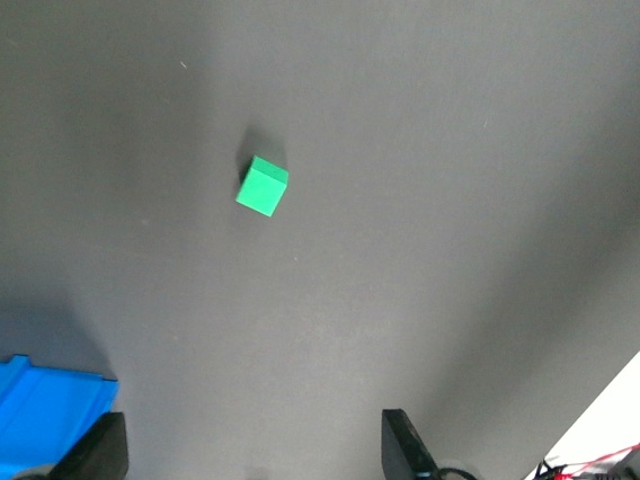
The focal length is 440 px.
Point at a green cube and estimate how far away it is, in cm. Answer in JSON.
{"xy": [263, 189], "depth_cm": 38.5}
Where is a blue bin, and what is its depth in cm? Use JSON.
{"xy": [2, 418], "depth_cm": 49.3}
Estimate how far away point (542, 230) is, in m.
0.430
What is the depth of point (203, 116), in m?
0.386
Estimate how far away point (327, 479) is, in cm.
67.9
